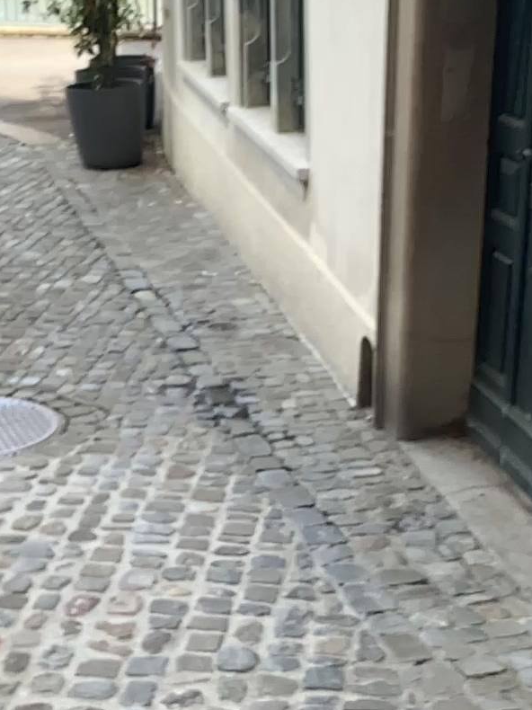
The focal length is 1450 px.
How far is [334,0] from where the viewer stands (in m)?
5.02

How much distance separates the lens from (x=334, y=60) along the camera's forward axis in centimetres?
507

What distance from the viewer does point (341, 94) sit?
5018 millimetres

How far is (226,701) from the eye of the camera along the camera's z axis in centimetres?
319

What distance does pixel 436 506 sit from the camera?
169 inches

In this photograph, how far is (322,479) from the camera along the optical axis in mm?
4511

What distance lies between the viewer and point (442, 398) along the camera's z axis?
4755 millimetres

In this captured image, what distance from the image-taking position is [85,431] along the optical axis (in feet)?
16.2

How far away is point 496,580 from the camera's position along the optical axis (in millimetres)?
3788
